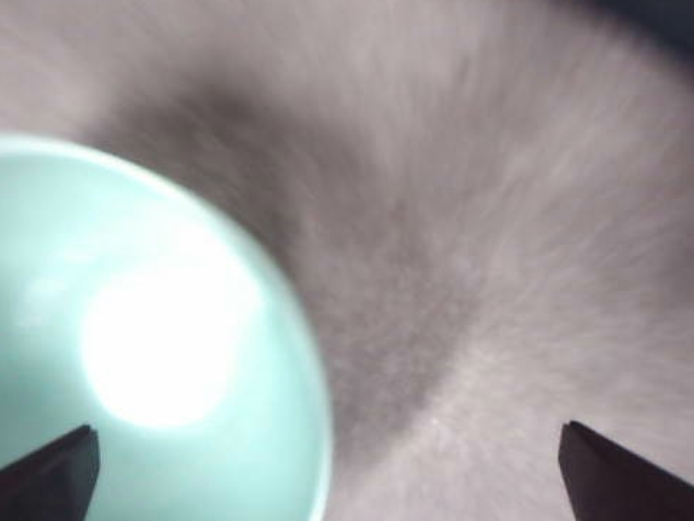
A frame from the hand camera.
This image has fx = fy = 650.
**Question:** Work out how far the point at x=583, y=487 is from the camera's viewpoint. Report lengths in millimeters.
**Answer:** It's 112 mm away.

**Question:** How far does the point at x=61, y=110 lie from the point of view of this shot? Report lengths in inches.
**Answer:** Roughly 6.8 in from the viewpoint.

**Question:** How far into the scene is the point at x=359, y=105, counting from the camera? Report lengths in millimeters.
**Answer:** The depth is 164 mm.

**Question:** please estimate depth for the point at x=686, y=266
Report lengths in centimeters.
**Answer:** It's roughly 16.3 cm from the lens.

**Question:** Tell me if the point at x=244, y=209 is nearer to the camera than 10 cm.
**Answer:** no

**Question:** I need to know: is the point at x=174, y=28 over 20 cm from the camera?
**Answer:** no

